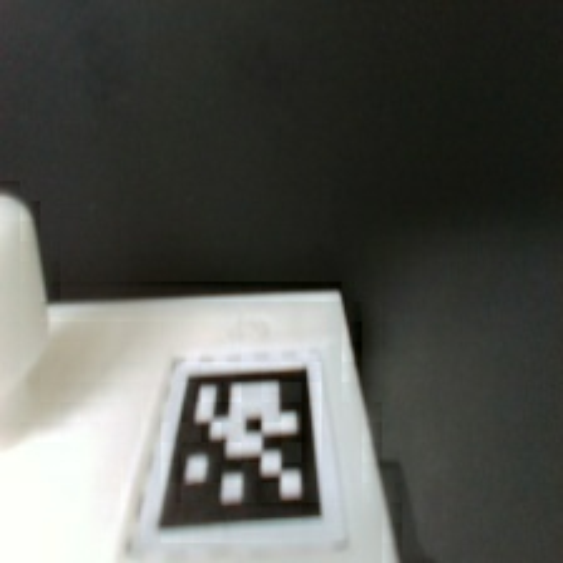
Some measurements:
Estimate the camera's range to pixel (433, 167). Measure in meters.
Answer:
Depth: 0.083 m.
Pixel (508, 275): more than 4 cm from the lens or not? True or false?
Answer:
True.
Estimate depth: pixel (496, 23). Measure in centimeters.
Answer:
About 7.8 cm.
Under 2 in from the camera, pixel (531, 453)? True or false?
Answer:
False.
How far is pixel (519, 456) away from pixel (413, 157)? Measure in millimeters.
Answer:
Close to 52 mm.
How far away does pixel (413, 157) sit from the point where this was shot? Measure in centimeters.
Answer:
8.3 cm.
